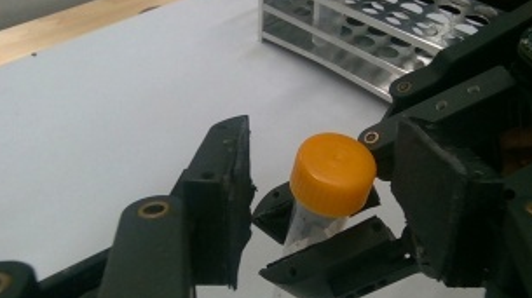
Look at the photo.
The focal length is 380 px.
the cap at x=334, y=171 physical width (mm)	20
